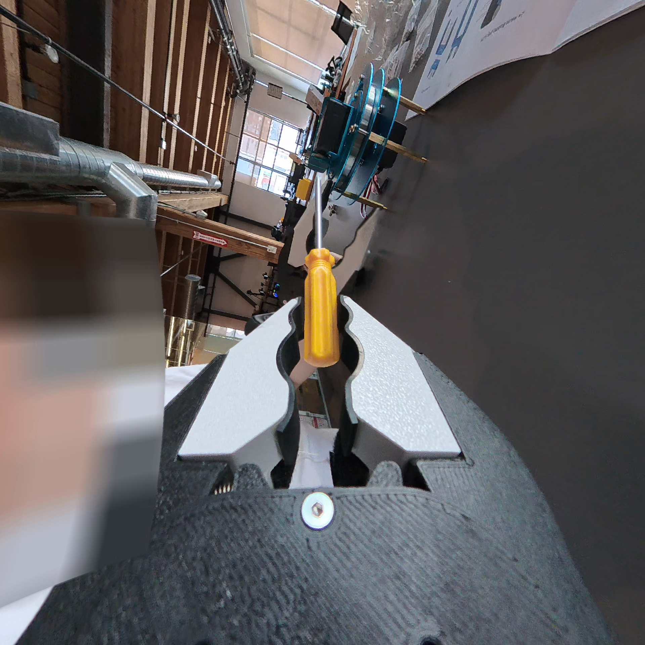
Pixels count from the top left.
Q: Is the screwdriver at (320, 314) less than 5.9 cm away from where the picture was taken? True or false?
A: false
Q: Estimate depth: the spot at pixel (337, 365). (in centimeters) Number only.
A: 343.0
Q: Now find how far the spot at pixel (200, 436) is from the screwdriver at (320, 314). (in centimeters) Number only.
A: 8.2
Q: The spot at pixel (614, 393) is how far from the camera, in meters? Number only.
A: 0.096
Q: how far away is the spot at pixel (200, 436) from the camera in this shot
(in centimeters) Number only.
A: 6.7
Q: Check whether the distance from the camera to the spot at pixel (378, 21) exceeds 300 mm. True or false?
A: true
